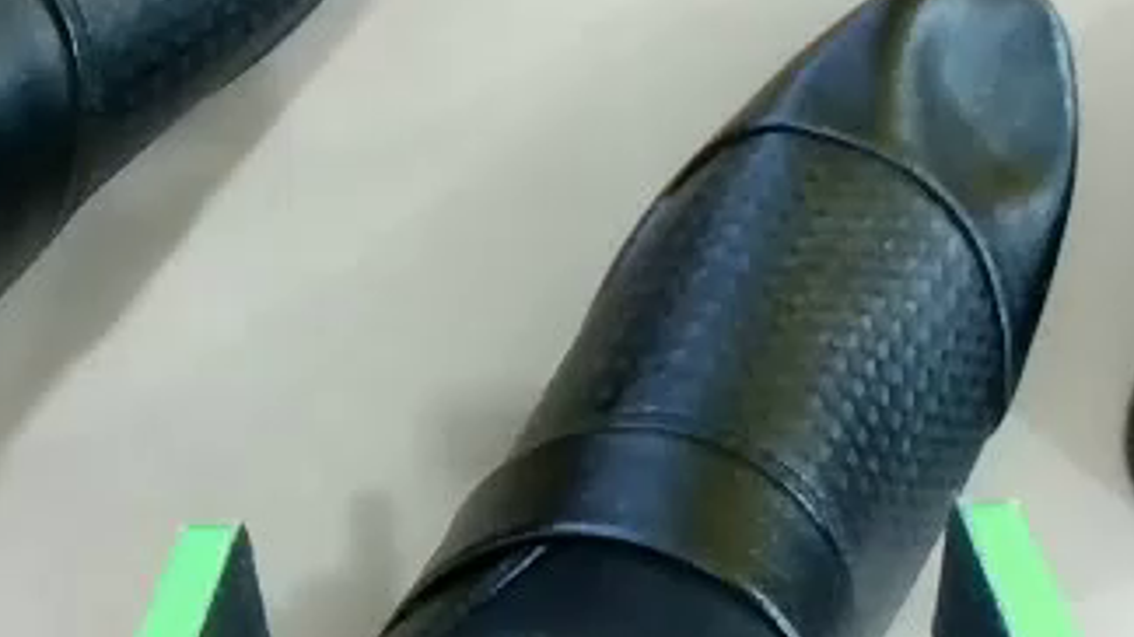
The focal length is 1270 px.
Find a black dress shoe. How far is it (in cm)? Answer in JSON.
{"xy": [733, 593], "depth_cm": 16.6}
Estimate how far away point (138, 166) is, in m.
0.255
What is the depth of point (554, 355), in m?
0.262
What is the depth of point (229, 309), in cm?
25.3
